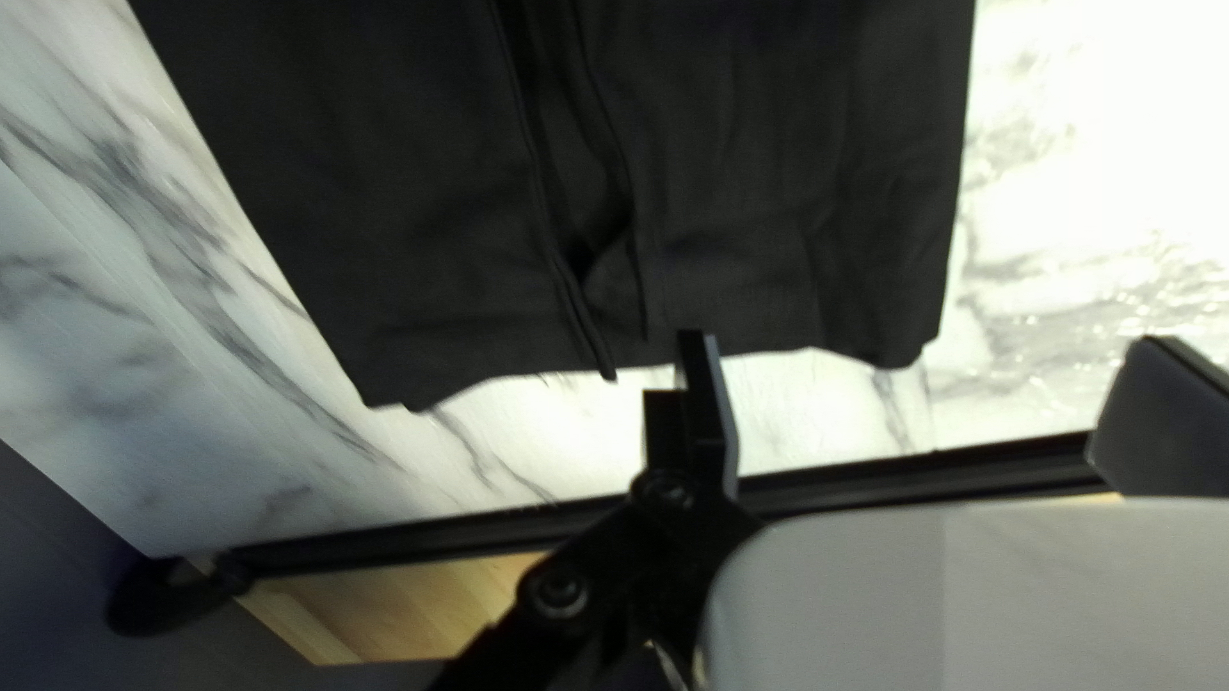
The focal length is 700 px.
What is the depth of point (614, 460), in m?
0.33
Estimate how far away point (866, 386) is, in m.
0.28
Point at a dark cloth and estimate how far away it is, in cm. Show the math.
Position in the image: (548, 178)
Endpoints: (242, 205), (954, 205)
Span in pixels = 954 - 242 = 712 px
Actual span: about 23.7 cm
Distance = focal length * actual span / span in pixels = 700 * 23.7 / 712 = 23.3 cm
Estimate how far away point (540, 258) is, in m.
0.24
